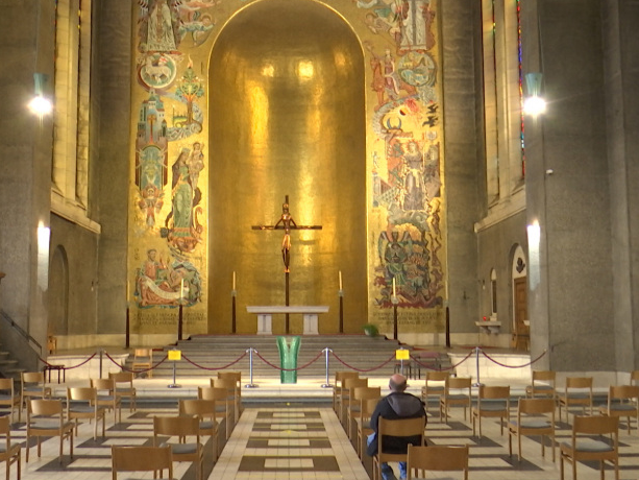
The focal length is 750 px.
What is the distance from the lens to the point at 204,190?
949 inches

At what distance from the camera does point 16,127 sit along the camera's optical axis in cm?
1588

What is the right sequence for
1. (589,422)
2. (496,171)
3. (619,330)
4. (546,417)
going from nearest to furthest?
(589,422)
(546,417)
(619,330)
(496,171)

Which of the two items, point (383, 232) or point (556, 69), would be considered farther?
point (383, 232)

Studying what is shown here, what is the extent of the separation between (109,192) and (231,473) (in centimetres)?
1741

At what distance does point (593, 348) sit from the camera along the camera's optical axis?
15928 millimetres

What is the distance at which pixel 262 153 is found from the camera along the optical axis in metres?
27.2

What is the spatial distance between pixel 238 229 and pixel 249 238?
56cm

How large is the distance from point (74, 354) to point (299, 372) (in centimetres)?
601

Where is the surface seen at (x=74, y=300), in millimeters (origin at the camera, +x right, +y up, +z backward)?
(-7091, -1734, -21489)

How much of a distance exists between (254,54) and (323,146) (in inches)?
160

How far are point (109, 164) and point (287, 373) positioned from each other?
11.2 m

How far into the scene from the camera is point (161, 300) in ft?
77.8

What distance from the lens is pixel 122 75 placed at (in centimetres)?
2418

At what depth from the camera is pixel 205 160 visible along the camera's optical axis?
24.2 m

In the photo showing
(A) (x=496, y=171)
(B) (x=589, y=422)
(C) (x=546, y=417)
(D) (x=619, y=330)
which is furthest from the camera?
(A) (x=496, y=171)

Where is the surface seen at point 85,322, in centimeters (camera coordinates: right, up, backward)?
(-711, -252, -2260)

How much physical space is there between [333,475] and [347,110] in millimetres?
19889

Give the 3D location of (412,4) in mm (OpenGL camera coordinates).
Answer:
(3020, 7680, -25000)

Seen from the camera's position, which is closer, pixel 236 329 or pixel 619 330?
pixel 619 330

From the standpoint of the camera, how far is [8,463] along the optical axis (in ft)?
22.2

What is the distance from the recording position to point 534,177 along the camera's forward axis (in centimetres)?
1683

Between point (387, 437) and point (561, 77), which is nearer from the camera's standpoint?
point (387, 437)
